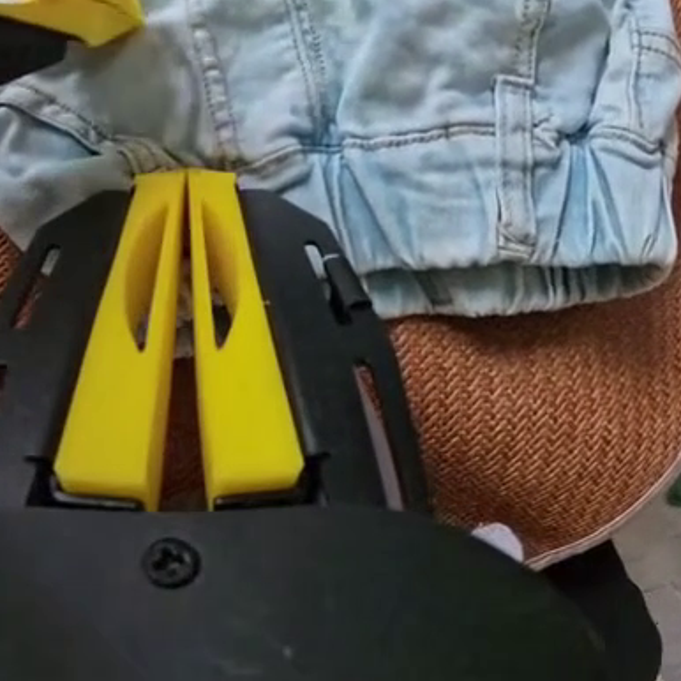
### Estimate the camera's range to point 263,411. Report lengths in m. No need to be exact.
Close to 0.07 m.

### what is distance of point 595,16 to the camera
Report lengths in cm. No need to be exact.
Around 16 cm.

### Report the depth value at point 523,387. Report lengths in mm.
Somewhere near 196 mm.

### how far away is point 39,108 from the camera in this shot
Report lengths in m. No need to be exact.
Looks like 0.15 m.

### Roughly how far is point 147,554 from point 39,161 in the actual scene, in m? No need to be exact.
I'd say 0.16 m.

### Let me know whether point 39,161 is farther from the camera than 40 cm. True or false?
False.

